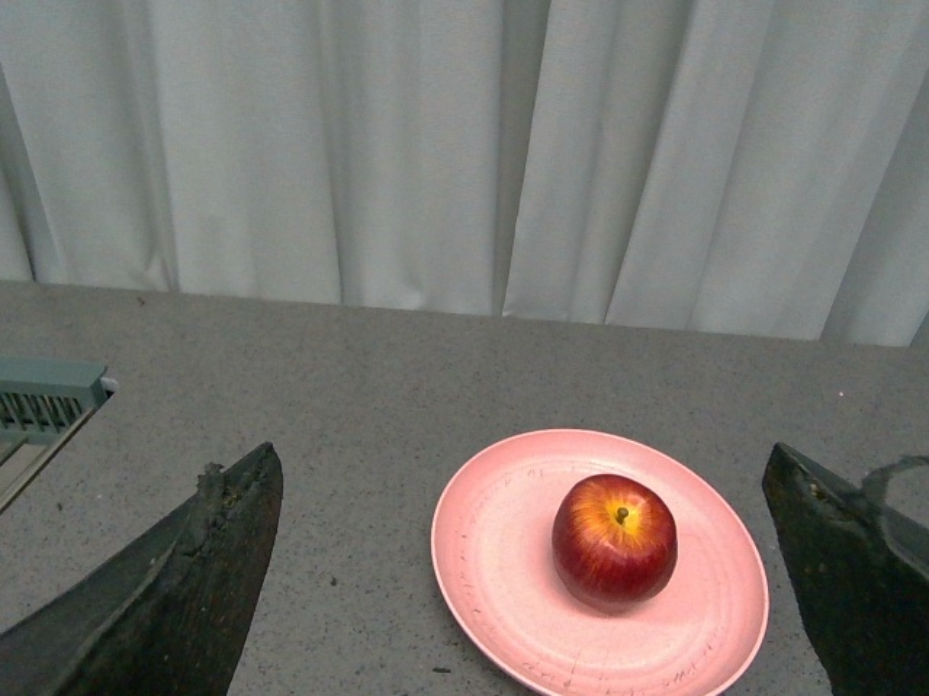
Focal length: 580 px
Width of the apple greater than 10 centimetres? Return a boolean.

false

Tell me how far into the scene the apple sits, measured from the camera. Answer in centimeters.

34.8

